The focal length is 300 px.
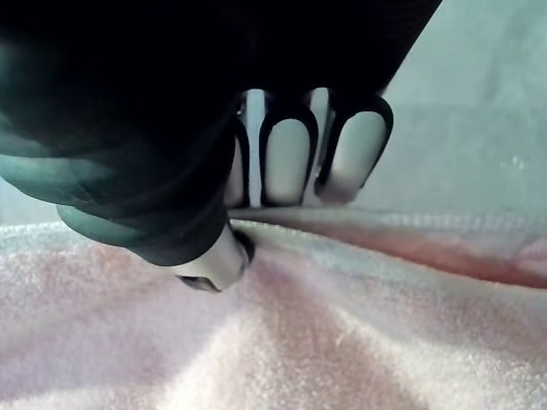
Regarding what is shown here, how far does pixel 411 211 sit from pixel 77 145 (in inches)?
4.96

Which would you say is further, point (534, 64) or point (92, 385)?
point (534, 64)

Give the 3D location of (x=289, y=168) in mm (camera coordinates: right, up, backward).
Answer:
(5, 11, -88)

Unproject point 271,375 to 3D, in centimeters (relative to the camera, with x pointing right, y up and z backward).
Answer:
(-0.1, -5.5, -9.2)

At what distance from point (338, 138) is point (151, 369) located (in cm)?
10.1

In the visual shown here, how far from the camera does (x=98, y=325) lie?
0.105 m

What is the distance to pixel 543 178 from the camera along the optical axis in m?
0.153

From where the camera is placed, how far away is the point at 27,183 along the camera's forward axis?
0.051m

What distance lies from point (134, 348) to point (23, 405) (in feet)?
0.147

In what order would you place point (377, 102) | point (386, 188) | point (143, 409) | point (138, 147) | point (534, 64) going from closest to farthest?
point (138, 147), point (377, 102), point (143, 409), point (386, 188), point (534, 64)

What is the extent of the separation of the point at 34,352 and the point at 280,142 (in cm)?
11.4

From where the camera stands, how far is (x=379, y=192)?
0.140m

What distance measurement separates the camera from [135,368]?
0.104m

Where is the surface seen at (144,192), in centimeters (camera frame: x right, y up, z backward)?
(-2.4, 0.2, -5.6)

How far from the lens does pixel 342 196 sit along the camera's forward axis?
0.091 meters

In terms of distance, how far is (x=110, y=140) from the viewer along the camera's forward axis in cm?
4.7

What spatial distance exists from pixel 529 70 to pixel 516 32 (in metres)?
0.022

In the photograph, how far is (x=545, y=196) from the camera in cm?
14.7

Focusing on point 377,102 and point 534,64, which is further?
point 534,64

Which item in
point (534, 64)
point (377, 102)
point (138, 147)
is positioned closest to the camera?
point (138, 147)

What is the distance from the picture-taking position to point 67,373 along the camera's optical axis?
0.102 m

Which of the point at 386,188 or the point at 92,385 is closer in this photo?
the point at 92,385

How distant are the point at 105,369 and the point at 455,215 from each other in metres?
0.154
